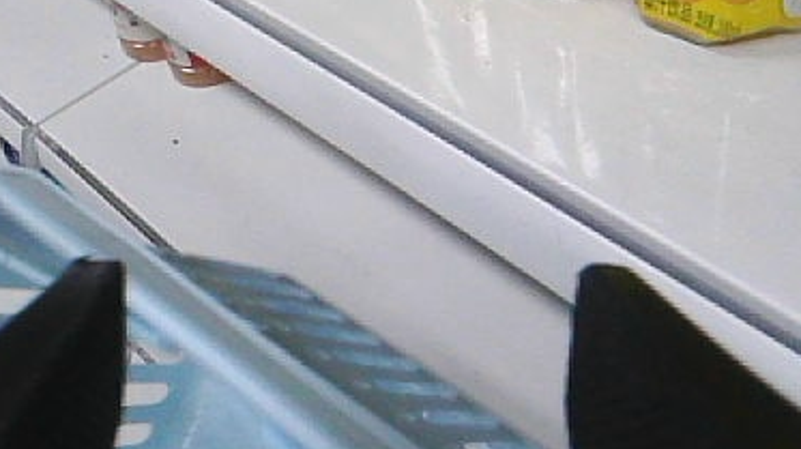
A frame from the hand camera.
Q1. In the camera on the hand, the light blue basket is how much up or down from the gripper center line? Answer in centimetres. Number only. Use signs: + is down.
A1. 5.2

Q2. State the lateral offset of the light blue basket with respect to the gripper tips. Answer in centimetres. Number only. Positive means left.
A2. 0.9

